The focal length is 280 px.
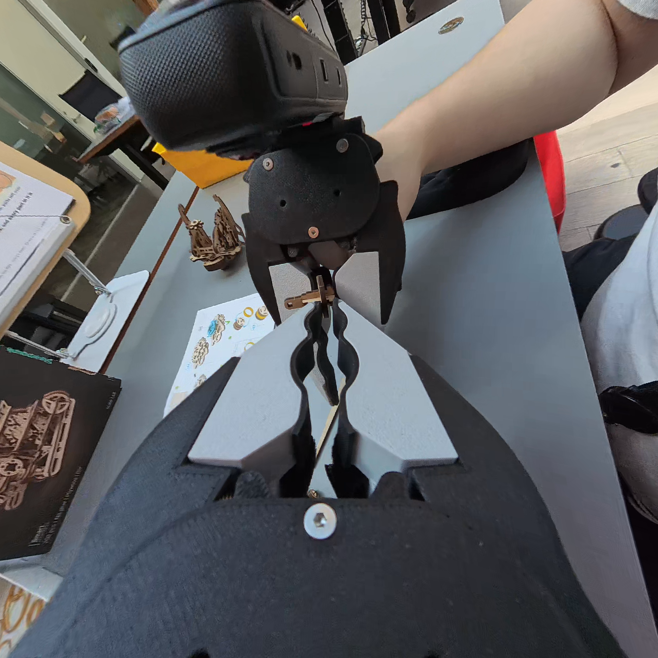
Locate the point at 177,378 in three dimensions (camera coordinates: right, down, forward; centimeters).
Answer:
(-18.8, 6.1, 34.3)

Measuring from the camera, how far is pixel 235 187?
52.7 cm

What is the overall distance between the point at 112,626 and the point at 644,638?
206 millimetres

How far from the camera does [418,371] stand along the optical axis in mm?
89

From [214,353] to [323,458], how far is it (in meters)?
0.191

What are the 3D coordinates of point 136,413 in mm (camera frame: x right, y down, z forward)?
(-245, 107, 351)

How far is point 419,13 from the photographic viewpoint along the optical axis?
2190 mm

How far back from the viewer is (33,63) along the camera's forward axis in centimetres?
327.2

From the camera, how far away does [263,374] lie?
0.290 feet

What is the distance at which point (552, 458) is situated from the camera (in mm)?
157

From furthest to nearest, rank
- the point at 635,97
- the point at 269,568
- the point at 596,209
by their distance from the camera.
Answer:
the point at 635,97, the point at 596,209, the point at 269,568

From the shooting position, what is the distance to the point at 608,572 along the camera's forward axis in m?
0.131

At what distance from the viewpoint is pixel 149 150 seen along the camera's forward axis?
2.352 meters

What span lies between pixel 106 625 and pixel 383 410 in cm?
6.2

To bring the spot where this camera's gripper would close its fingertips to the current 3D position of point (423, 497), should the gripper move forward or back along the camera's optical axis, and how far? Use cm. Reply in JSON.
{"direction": "back", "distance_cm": 9.5}

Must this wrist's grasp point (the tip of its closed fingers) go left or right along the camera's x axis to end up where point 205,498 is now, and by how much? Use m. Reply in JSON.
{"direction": "left", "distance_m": 0.025}

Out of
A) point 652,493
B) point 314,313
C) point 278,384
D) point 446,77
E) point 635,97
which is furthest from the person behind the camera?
point 635,97

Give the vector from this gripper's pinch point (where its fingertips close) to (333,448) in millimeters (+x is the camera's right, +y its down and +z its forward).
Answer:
(4, 106, 58)

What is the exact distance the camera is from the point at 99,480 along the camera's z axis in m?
0.325

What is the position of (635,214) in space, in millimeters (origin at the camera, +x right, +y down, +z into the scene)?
(926, -347, 835)

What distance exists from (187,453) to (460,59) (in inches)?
21.02

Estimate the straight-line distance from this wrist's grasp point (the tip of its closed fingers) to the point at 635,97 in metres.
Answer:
1.690

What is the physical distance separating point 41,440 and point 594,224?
1.422 metres

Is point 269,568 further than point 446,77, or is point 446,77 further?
point 446,77

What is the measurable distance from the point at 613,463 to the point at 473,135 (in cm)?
23.9

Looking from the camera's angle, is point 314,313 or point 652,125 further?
point 652,125

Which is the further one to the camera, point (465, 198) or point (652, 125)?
point (652, 125)
